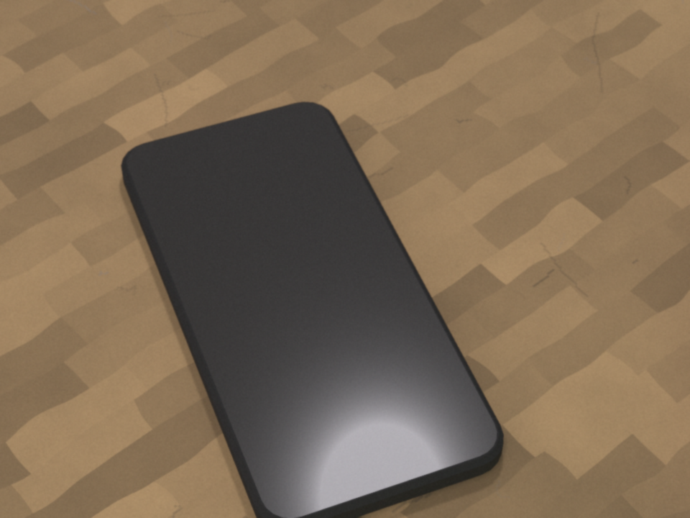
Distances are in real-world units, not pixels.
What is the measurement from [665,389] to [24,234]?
19.8 centimetres

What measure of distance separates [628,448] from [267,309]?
10.9 cm

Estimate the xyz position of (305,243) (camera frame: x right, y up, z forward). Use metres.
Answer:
(-0.012, 0.005, 0.440)

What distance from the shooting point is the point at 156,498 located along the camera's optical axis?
0.394 m

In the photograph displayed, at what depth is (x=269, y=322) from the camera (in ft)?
1.383

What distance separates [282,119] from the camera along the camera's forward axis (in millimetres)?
473

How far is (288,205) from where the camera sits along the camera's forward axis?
450 mm

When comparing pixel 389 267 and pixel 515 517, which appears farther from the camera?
pixel 389 267

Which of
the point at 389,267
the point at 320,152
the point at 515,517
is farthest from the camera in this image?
the point at 320,152

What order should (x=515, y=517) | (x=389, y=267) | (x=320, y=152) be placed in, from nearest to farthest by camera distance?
(x=515, y=517)
(x=389, y=267)
(x=320, y=152)

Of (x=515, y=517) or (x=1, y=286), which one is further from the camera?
(x=1, y=286)

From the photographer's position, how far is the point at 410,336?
0.419 m

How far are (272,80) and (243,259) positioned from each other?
8.5 centimetres

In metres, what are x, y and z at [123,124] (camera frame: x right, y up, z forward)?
(-0.073, 0.044, 0.483)

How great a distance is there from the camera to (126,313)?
0.433 metres

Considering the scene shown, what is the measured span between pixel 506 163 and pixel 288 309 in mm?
95

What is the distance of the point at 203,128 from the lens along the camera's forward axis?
47.0 centimetres

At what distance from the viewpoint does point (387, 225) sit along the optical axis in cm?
44.5

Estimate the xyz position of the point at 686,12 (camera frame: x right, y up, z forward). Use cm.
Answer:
(12.1, 8.7, 52.0)

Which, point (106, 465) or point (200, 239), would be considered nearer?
point (106, 465)

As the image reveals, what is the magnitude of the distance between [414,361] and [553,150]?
102mm

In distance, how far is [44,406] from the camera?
41.2 centimetres

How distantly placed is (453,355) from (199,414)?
7.3 centimetres
